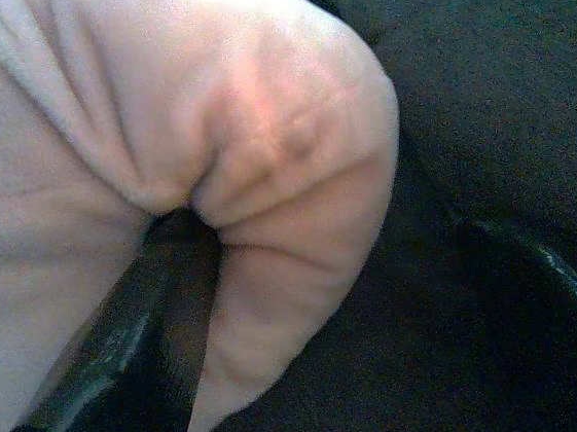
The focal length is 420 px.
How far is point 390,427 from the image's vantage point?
104 millimetres

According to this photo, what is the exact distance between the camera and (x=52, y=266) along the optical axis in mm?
83

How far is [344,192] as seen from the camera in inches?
3.35

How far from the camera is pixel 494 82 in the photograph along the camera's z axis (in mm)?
93

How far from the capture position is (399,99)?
110mm

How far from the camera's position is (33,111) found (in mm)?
78

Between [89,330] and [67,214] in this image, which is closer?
[89,330]

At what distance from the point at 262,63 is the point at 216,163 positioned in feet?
0.07

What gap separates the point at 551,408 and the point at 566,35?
7.2 cm

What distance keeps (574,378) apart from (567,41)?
2.57 inches

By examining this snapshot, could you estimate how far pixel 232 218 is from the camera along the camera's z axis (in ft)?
0.28

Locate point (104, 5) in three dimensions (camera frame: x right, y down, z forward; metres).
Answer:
(-0.032, -0.037, 0.074)

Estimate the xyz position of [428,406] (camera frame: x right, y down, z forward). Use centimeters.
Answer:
(3.4, 4.7, 10.1)

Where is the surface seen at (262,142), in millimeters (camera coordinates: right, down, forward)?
(-5, -14, 78)

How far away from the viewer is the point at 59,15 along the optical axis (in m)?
0.07

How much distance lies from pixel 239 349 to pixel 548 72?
3.56 inches

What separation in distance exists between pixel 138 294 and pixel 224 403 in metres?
0.05

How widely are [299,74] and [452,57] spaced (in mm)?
44

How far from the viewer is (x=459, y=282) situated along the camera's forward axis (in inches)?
3.98

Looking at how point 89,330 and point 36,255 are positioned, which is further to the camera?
point 36,255
